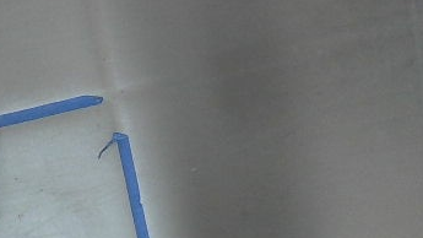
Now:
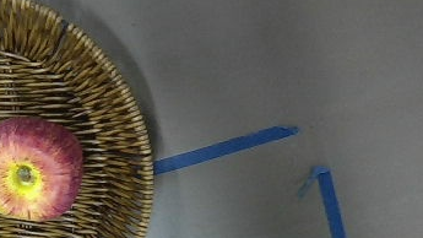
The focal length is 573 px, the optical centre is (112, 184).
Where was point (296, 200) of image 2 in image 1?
[99, 161]
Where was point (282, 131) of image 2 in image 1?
[89, 100]
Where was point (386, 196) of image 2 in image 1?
[174, 163]
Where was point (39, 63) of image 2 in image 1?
out of view
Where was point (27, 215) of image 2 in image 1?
out of view
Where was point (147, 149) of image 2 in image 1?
out of view
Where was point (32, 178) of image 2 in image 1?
out of view
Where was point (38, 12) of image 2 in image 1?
out of view
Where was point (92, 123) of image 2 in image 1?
out of view
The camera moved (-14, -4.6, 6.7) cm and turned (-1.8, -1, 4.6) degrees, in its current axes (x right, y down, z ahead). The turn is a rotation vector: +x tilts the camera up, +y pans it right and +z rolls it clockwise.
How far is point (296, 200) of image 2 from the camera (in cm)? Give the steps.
Same point in image 1: (99, 161)
Lens distortion: small
Without the rotation = (99, 161) rotated by (1.8, 1, -4.6) degrees = (106, 144)
Shift in x = 106 - 296 = -190 px
Pixels from centre = 106 - 112 = -6 px
Depth = (focal length · move right - pixels from centre · move ahead) / shift = (573 · (-14) - (-6) · 6.7) / (-190) = (-8022 - (-40.2)) / (-190) = -7981.8 / (-190) = 42.0 cm
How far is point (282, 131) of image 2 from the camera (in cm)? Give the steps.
Same point in image 1: (89, 100)
Lens distortion: small
Without the rotation = (89, 100) rotated by (1.8, 1, -4.6) degrees = (91, 83)
Shift in x = 91 - 282 = -191 px
Pixels from centre = 91 - 112 = -21 px
Depth = (focal length · move right - pixels from centre · move ahead) / shift = (573 · (-14) - (-21) · 6.7) / (-191) = (-8022 - (-140.7)) / (-191) = -7881.3 / (-191) = 41.3 cm
